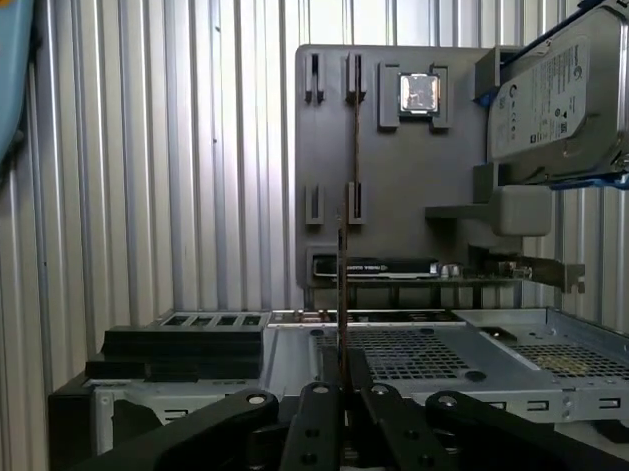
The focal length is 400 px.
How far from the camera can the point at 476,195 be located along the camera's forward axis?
34.9 centimetres

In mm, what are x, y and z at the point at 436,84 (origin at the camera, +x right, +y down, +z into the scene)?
(105, -130, 339)

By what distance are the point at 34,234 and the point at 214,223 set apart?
160 millimetres

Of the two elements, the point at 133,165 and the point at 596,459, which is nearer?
the point at 596,459

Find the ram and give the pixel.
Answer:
(343,295)

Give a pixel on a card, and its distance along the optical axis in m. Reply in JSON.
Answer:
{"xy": [378, 266], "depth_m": 0.283}

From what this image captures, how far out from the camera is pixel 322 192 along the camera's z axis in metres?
0.336

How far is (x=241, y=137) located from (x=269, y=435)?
0.293 m

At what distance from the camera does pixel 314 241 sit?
1.153 ft

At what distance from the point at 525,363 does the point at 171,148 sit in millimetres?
318

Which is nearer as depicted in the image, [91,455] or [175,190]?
[91,455]

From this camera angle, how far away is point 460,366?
8.91 inches

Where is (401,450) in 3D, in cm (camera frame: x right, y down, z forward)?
(1.8, 4.5, 8.1)

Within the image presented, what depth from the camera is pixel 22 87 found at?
32.0 cm

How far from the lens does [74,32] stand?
343mm

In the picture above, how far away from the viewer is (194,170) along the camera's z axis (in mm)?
352

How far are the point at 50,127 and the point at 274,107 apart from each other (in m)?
0.198

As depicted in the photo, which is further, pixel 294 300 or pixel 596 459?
pixel 294 300

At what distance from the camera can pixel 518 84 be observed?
0.989 ft
